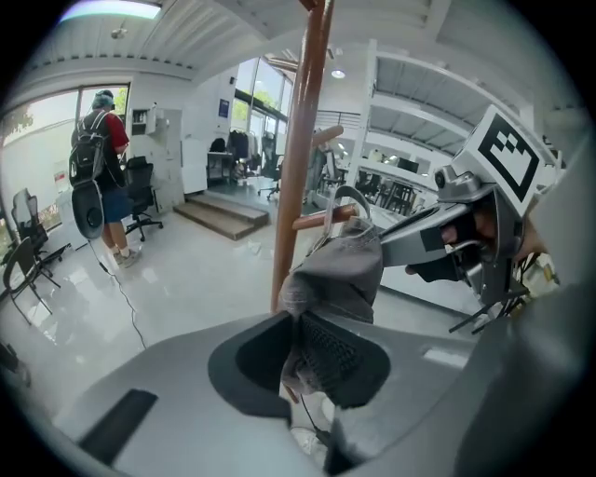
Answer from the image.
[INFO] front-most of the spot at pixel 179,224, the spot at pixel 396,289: the spot at pixel 396,289
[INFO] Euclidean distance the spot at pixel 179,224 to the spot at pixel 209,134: 2.14 meters
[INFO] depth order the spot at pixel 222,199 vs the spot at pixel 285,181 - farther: the spot at pixel 222,199
